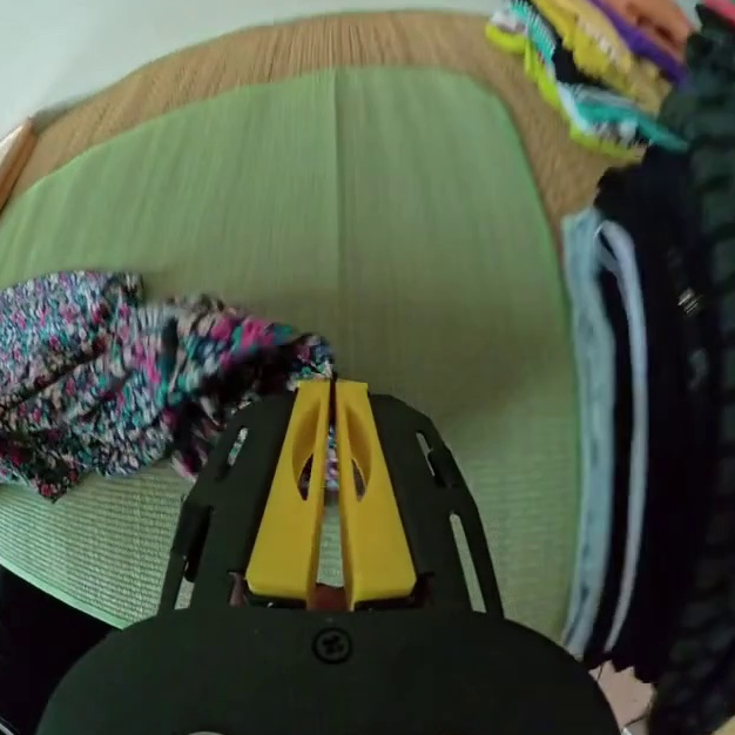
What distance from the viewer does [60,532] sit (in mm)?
247

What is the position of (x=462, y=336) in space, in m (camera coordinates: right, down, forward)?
(0.079, -0.026, 0.270)

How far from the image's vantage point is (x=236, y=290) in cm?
29.4

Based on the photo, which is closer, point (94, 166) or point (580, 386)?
point (580, 386)

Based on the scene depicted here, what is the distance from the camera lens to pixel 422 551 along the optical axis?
0.06 m

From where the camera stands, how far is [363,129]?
32.4 centimetres

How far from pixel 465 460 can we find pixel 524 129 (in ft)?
1.24

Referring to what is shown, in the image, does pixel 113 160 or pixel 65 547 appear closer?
pixel 65 547

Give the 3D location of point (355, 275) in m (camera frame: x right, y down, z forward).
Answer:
(-0.010, -0.081, 0.286)

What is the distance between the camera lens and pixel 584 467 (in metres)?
0.24

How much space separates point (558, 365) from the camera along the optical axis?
259 millimetres

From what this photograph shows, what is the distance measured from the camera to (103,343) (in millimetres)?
281

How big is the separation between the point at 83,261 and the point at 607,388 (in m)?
0.59

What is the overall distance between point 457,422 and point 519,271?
0.15 meters

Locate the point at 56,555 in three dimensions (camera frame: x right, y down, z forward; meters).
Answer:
(-0.369, 0.222, 0.240)

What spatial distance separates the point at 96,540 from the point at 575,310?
1.721 ft

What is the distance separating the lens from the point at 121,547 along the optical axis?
242 millimetres

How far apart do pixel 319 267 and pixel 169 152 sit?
312 mm

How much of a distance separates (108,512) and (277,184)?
388 mm

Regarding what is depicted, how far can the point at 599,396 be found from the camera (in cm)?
23.0
